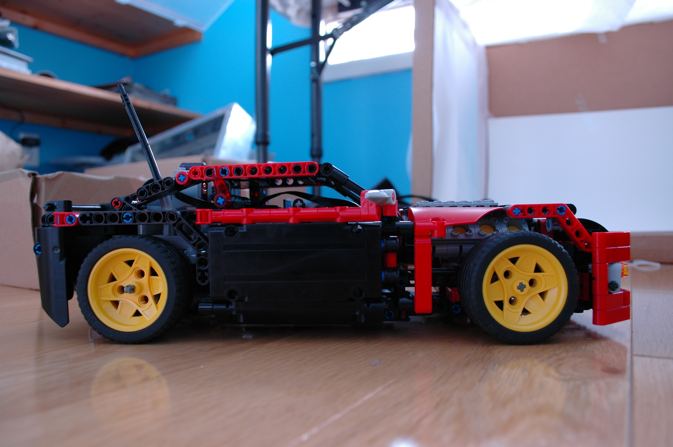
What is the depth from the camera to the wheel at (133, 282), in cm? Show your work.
Edges: (76, 288), (191, 288)
Physical span across the line of sight ≈ 6.2 cm
Apparent span = 191 - 76 = 115 px
Focal length ≈ 500 px
Distance = focal length * physical span / apparent span = 500 * 6.2 / 115 = 27.0 cm
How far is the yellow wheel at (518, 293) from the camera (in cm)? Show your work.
Edges: (459, 286), (579, 286)
Physical span across the line of sight ≈ 6.2 cm
Apparent span = 579 - 459 = 120 px
Distance = focal length * physical span / apparent span = 500 * 6.2 / 120 = 25.8 cm
